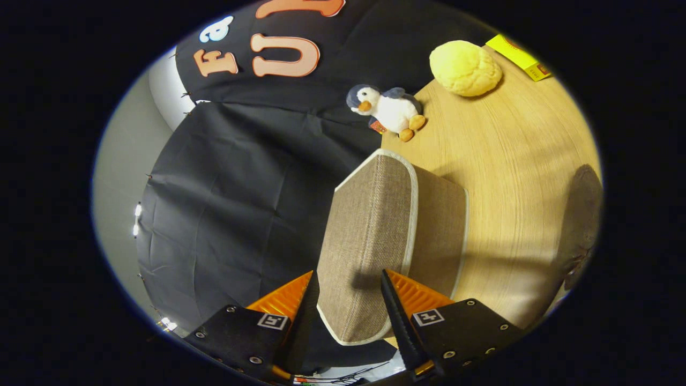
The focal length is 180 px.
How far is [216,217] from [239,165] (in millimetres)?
346

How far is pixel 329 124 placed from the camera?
35.37 inches

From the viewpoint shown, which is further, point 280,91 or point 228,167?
point 228,167

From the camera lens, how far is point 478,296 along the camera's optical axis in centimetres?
15.7

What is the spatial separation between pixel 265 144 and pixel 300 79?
45.1 cm

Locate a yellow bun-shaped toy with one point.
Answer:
(465, 68)

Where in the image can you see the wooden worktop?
[509,161]

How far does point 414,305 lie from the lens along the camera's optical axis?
83mm

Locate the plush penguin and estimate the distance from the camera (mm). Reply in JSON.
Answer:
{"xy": [388, 110], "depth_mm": 407}

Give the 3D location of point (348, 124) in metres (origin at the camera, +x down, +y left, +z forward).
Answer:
(-0.490, 0.002, 0.912)

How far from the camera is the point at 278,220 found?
2.670 ft

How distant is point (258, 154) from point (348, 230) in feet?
2.789

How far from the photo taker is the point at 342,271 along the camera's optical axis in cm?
20.5

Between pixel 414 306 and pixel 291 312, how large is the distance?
72 mm

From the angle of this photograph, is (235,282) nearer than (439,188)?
No

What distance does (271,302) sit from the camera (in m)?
0.085

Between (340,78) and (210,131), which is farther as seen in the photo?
(210,131)

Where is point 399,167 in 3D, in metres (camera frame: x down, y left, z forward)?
(-0.045, -0.061, 0.201)

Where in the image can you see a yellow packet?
[520,56]

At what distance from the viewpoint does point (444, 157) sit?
1.056 ft

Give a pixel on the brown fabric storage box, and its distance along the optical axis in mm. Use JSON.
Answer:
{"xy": [375, 242], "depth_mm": 169}

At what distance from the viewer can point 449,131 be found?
31.5 cm
